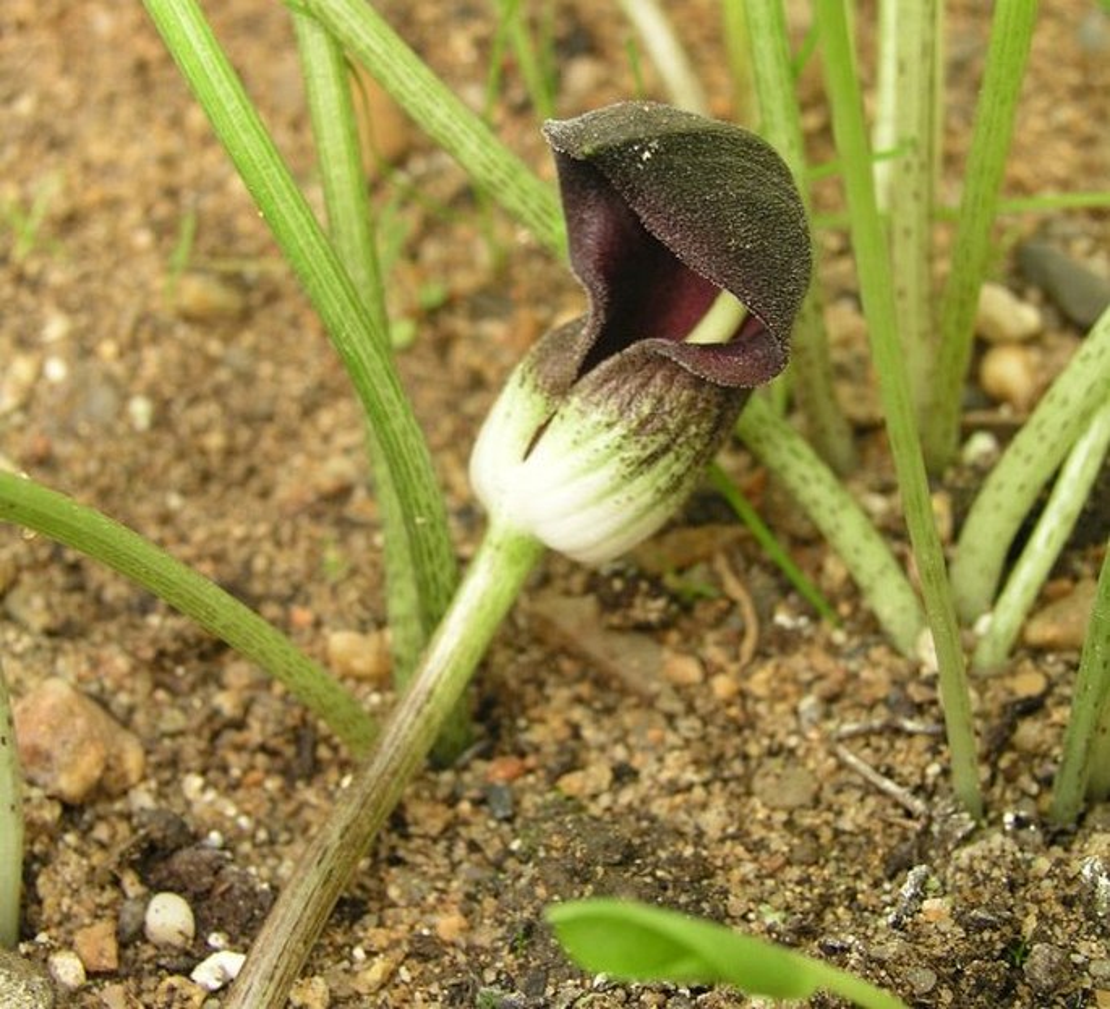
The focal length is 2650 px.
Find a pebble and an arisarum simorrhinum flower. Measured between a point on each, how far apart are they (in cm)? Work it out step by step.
Pebble: pixel (600, 642), depth ≈ 25.1 cm
Arisarum simorrhinum flower: pixel (645, 326), depth ≈ 23.4 cm
Offset in the image plane ≈ 2.9 cm
Depth offset = 25.1 - 23.4 = 1.7 cm
Total distance = √(offset in the image plane² + depth offset²) = √(2.9² + 1.7²) = 3.4 cm
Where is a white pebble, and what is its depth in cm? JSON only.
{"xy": [1005, 316], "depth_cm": 27.4}
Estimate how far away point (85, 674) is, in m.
0.25
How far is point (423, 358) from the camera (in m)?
0.28
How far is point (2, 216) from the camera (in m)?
0.30
